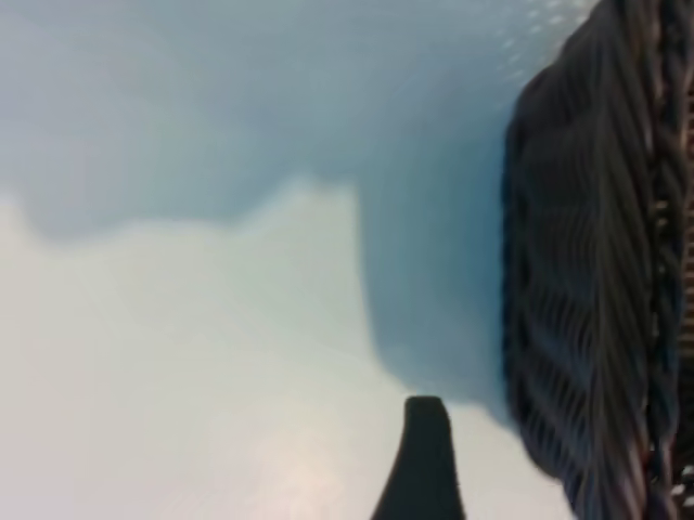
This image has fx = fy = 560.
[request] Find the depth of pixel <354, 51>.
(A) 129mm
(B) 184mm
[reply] A
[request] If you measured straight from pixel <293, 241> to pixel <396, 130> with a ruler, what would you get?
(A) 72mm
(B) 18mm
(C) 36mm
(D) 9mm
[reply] C
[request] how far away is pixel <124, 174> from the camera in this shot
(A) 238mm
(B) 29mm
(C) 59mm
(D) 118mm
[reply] D
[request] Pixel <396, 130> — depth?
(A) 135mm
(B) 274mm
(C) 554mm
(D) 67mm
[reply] A
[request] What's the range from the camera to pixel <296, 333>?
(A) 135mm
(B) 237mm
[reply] A
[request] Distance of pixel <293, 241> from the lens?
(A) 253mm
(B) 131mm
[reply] B
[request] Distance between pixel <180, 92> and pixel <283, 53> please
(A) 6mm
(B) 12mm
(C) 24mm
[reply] C
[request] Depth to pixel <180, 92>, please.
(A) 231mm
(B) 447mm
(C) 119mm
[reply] C
